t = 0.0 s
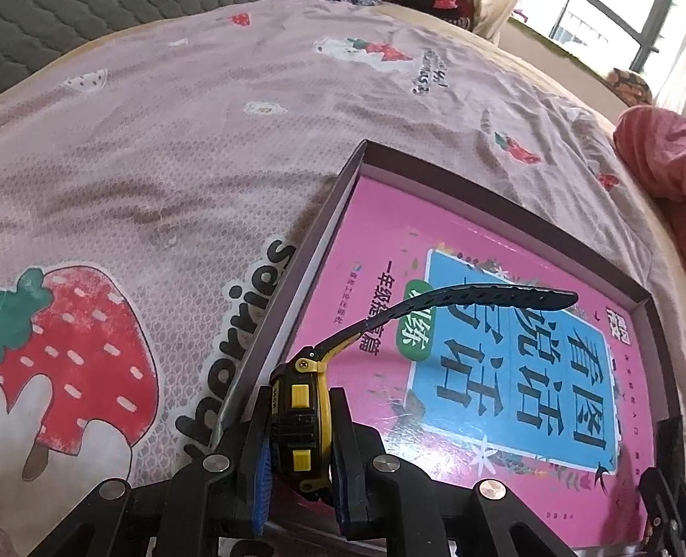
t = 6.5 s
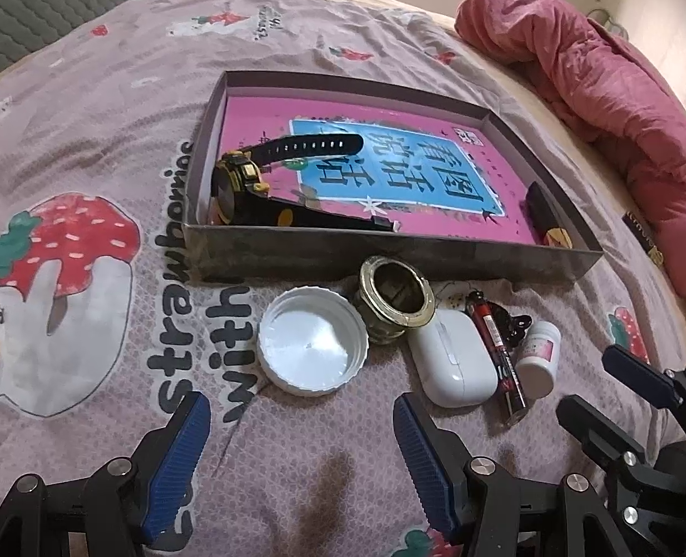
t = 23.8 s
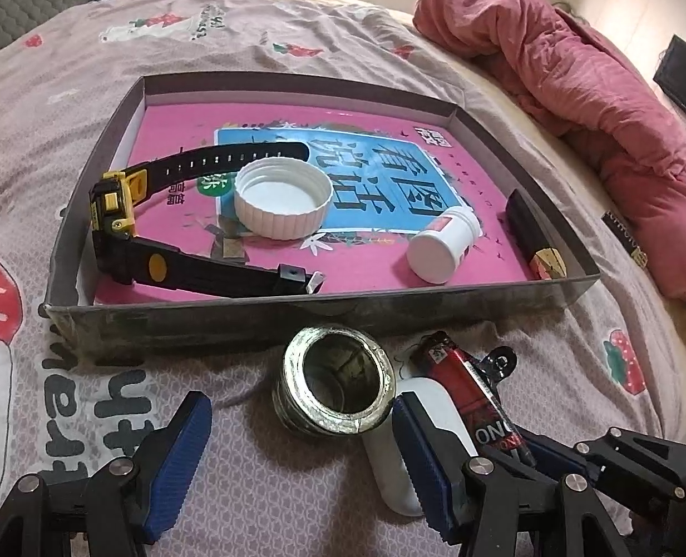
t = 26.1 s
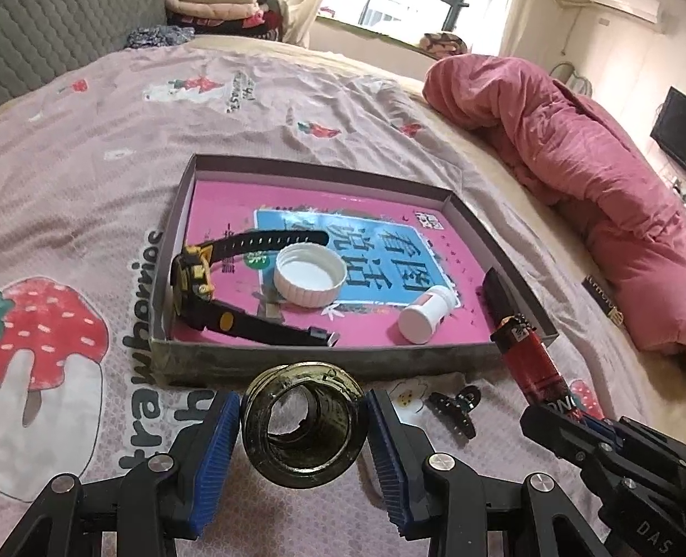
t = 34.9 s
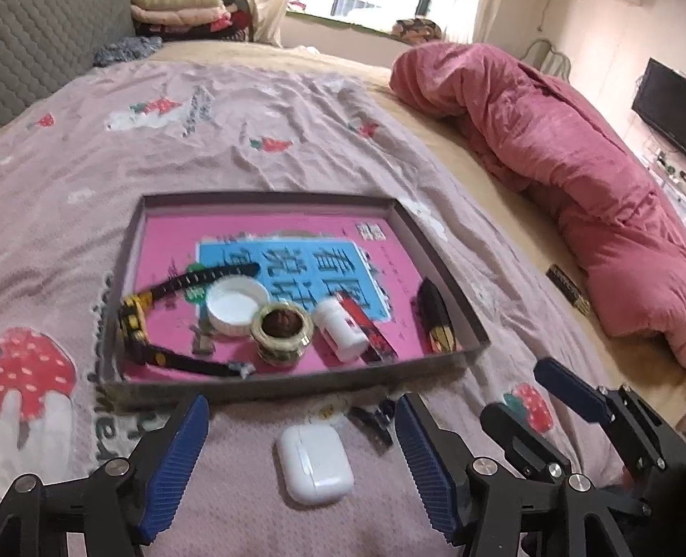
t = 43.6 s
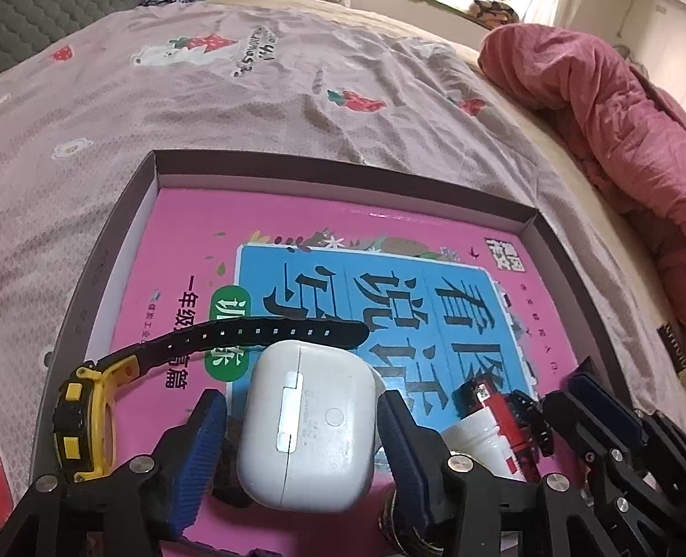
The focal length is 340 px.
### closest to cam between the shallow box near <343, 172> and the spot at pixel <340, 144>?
the shallow box near <343, 172>

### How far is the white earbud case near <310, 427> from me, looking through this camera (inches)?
4 inches

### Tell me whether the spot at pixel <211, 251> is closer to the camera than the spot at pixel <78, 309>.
no

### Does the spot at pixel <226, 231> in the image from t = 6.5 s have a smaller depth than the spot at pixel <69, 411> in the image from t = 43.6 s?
no

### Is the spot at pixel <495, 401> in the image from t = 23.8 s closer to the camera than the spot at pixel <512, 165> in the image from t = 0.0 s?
yes

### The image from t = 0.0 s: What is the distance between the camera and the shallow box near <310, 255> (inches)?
6 inches

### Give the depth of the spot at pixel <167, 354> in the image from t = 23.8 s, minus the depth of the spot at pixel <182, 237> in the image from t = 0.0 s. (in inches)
-2 inches

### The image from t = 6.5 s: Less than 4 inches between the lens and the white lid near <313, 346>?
no

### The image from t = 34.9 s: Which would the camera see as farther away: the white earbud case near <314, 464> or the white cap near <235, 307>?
the white cap

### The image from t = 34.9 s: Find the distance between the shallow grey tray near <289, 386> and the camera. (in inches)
9 inches

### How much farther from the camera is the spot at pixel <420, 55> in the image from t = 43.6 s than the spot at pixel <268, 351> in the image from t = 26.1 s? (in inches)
18 inches

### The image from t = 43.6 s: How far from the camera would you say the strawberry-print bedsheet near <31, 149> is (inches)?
7 inches

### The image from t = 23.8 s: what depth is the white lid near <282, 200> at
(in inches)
7 inches

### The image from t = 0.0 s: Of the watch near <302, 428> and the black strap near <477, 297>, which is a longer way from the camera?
the black strap

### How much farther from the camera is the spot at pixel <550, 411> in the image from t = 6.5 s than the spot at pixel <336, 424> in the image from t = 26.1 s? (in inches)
2 inches

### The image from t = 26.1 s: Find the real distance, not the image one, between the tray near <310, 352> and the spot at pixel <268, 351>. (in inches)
1 inch

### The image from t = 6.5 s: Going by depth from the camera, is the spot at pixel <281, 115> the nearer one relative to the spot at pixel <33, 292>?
no

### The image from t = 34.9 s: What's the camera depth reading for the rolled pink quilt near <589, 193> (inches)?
19 inches

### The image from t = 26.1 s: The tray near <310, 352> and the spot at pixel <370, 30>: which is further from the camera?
the spot at pixel <370, 30>

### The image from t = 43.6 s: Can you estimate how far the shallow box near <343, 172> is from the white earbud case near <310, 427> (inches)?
7 inches

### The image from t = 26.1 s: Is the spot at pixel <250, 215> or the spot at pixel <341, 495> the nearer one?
the spot at pixel <341, 495>

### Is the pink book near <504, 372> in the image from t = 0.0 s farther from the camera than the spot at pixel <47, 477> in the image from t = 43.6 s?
yes

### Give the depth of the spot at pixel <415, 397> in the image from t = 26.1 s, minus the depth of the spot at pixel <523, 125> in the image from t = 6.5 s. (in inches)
-9 inches

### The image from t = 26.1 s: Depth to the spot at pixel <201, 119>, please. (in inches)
17 inches

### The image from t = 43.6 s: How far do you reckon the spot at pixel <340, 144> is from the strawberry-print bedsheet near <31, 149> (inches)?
11 inches

